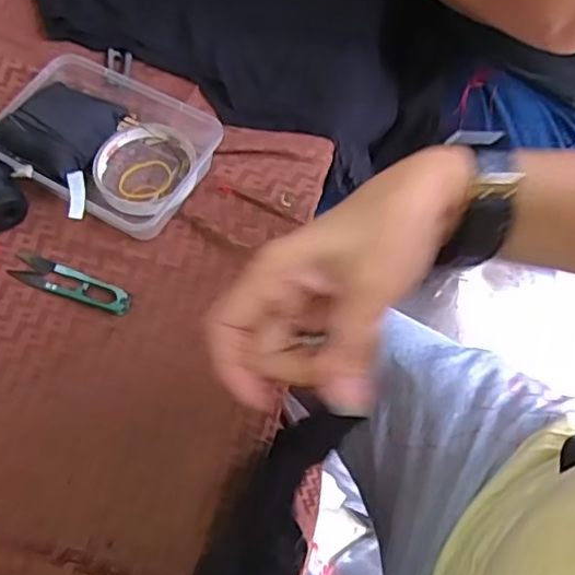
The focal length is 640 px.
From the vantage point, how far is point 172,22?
61.7cm

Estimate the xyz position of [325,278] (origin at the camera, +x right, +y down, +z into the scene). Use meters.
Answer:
(0.017, -0.004, 0.307)

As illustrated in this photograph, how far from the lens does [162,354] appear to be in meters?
0.467

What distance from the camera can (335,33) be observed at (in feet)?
2.060

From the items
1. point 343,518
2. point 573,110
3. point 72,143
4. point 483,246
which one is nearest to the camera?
point 483,246

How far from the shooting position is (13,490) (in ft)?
1.332

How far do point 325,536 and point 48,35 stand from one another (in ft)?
2.662

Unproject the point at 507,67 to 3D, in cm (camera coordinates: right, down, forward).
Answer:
(21.3, -21.4, 67.1)

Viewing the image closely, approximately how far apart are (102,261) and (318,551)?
2.267ft

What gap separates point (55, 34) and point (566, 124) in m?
0.501

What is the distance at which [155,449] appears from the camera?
1.411 feet

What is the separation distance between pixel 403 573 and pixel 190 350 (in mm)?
241

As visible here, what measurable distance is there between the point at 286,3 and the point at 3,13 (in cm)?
27.6

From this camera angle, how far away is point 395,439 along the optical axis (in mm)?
564

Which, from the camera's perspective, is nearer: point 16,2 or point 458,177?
point 458,177

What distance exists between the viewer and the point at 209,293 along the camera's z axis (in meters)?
0.497

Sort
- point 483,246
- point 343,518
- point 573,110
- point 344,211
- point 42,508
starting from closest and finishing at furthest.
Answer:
1. point 344,211
2. point 483,246
3. point 42,508
4. point 573,110
5. point 343,518

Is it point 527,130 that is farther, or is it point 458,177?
point 527,130

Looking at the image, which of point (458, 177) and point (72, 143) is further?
point (72, 143)

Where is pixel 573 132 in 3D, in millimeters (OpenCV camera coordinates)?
(276, -149, 668)

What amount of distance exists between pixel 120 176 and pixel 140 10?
0.195 metres

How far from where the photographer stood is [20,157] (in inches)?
19.87

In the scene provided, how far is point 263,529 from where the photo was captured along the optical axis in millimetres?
459
